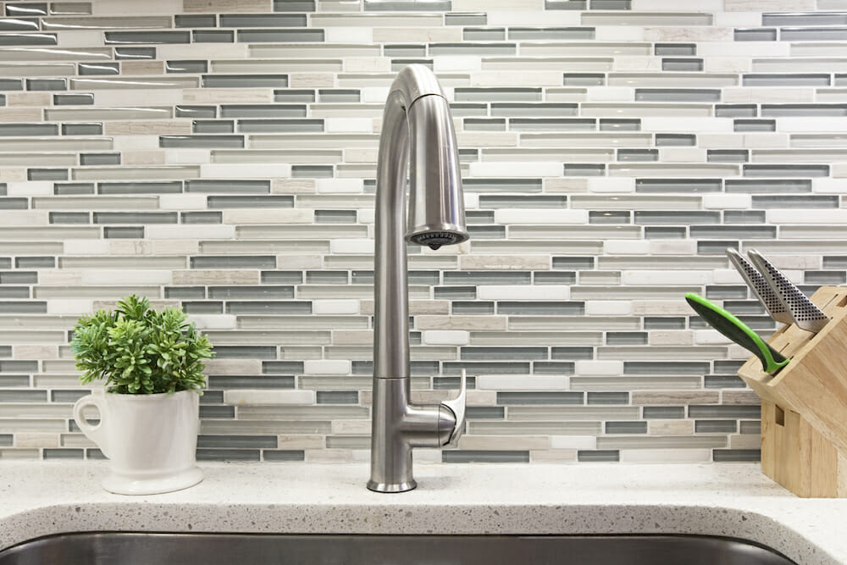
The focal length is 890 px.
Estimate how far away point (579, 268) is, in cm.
91.9
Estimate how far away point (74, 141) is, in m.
0.931
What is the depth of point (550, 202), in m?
0.918
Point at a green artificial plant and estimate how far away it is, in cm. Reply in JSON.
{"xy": [140, 348], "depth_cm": 81.7}
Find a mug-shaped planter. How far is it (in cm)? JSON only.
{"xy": [145, 440], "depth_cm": 81.4}
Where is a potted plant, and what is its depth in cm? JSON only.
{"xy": [143, 393], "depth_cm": 81.7}
